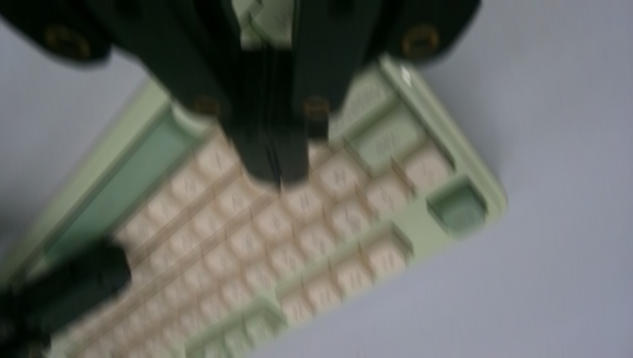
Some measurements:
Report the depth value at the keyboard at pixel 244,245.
Approx. 155 mm.

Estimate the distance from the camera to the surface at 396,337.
Approx. 243 mm.

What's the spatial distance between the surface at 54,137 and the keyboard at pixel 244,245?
Approx. 111 mm.

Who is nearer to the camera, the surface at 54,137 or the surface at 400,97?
The surface at 400,97.

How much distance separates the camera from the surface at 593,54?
Approx. 134 mm.

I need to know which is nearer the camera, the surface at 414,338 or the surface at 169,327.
The surface at 169,327.

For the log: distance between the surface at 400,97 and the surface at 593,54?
Approx. 87 mm.

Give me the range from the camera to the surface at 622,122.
Approx. 149 mm.

